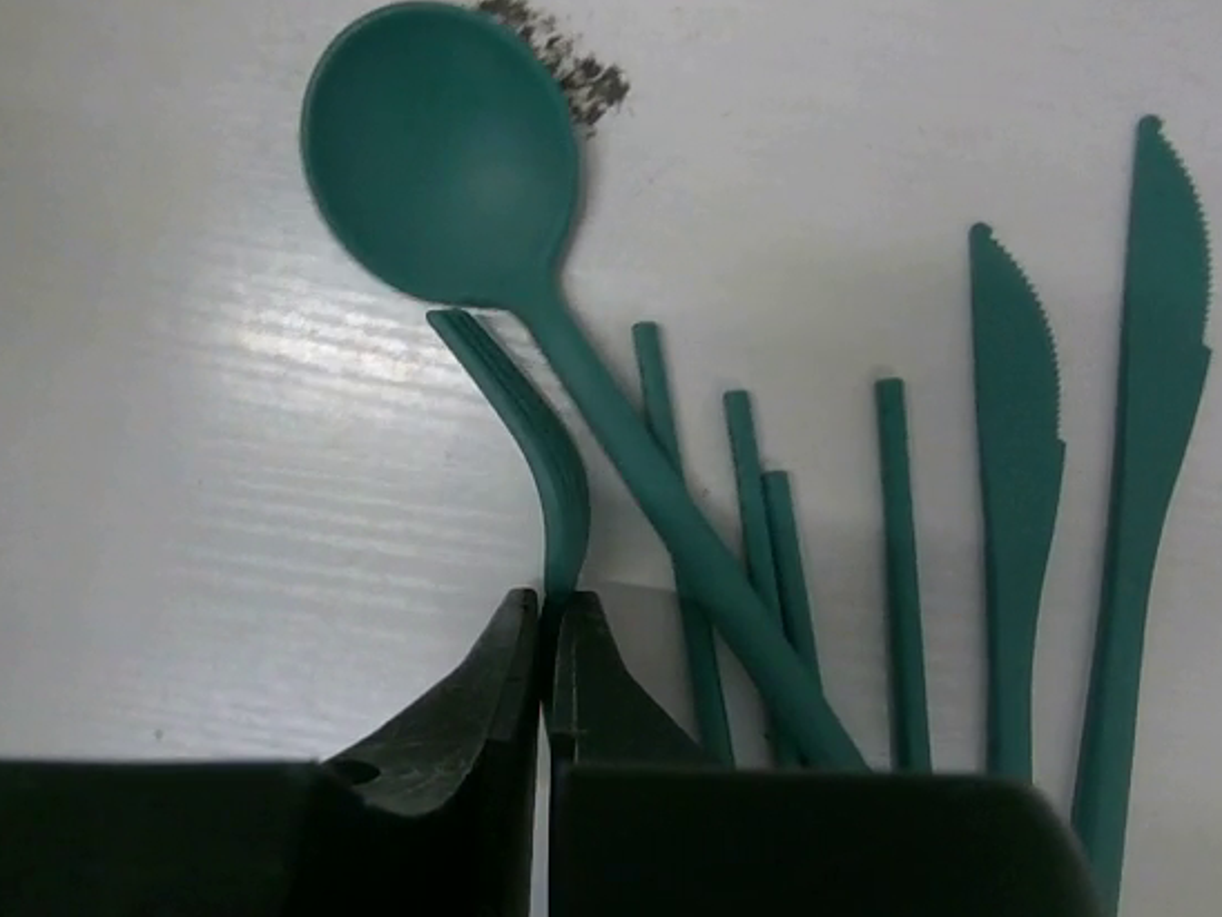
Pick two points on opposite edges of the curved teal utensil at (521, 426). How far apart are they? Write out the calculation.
Real span ≈ 4.7 cm
Opposite edges: (474, 315), (581, 568)
Span in the image = sqrt((581 - 474)^2 + (568 - 315)^2) = 275 px
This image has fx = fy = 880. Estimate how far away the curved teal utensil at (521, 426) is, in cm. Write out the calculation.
Distance from the camera = focal length * real span / span in the image = 880 * 4.7 / 275 = 15.0 cm
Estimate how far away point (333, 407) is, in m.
0.152
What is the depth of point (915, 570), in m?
0.149
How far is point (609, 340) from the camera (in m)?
0.148
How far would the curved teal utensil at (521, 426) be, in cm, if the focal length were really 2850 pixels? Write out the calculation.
Distance from the camera = focal length * real span / span in the image = 2850 * 4.7 / 275 = 48.7 cm
